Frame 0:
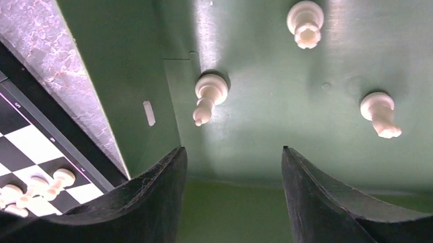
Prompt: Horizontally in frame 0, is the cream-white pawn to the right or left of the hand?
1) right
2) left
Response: 2

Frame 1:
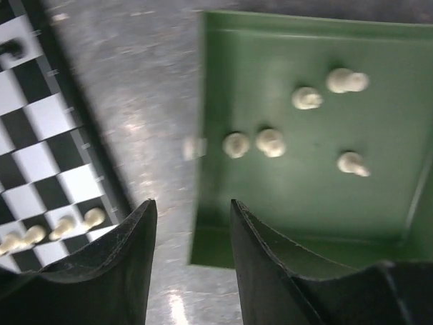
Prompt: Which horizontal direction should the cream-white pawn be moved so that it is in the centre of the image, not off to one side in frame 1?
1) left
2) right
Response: 2

